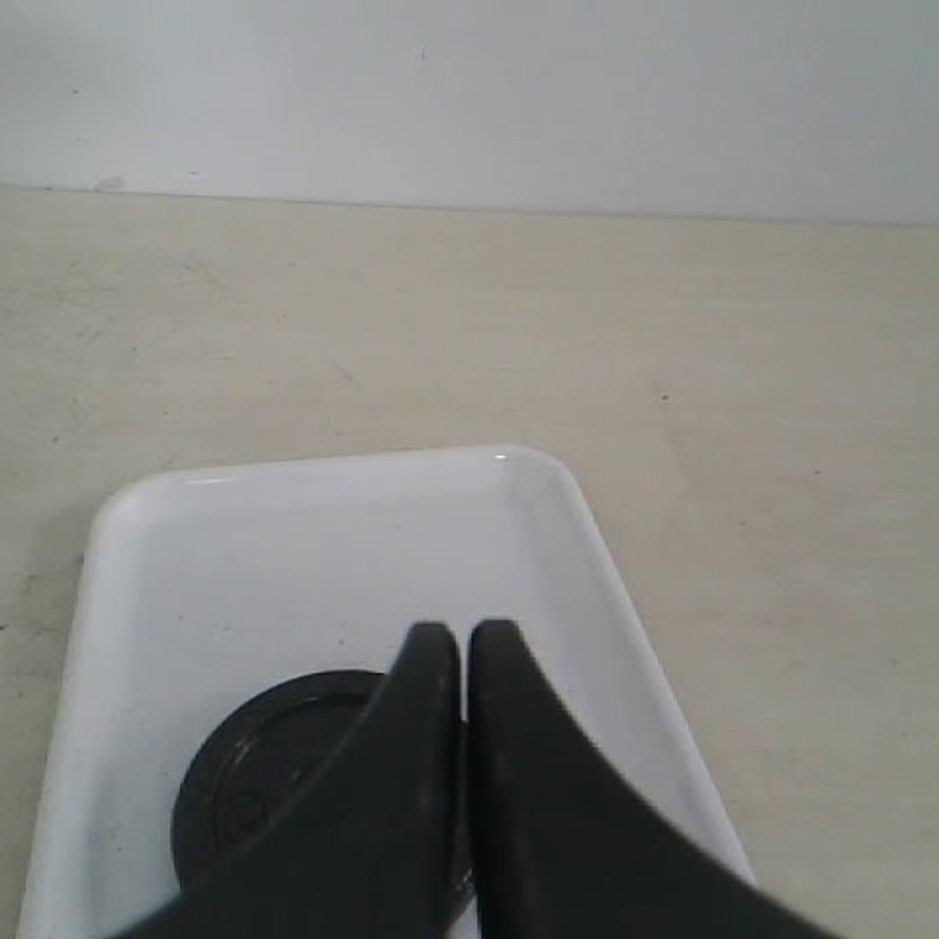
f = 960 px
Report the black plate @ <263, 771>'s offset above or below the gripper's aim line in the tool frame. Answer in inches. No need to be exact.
down: 5
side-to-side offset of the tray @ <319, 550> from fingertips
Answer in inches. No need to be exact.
left: 2
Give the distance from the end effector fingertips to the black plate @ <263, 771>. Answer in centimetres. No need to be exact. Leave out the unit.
19
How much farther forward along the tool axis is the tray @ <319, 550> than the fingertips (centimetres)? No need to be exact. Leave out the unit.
24
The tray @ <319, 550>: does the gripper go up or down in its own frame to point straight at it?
down
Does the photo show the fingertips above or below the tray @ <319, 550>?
below
